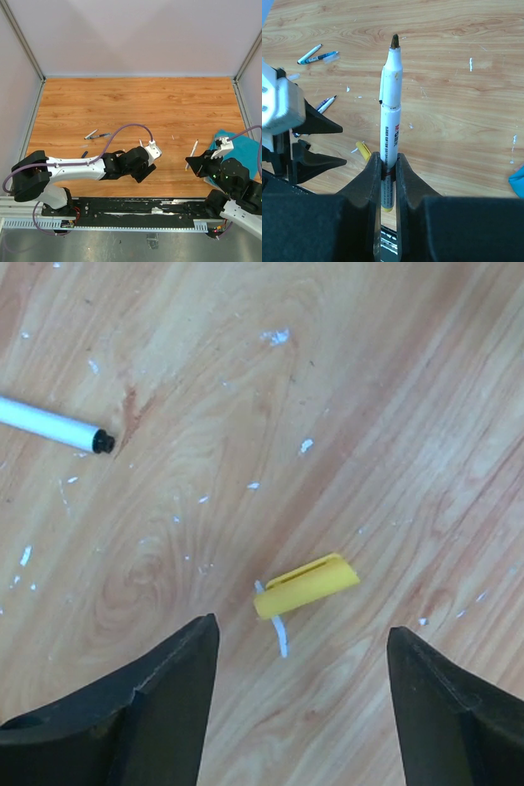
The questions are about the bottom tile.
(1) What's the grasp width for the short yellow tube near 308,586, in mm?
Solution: Approximately 15 millimetres
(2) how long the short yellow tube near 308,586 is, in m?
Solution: Approximately 0.041 metres
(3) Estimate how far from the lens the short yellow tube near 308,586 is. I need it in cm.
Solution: Approximately 19.5 centimetres
